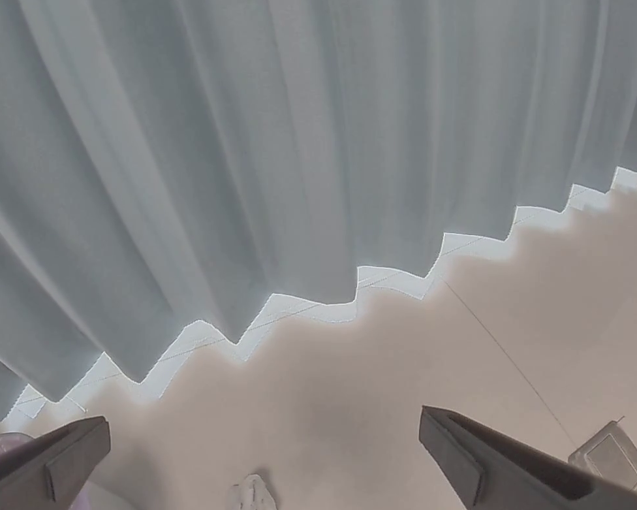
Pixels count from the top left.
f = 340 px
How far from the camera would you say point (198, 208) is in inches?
About 18.2 inches.

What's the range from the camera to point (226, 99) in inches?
About 16.7 inches.

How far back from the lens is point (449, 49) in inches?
About 17.4 inches.

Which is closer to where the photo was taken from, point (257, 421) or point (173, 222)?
Point (173, 222).

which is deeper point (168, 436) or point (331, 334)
Point (331, 334).

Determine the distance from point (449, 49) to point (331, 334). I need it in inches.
About 20.8 inches.

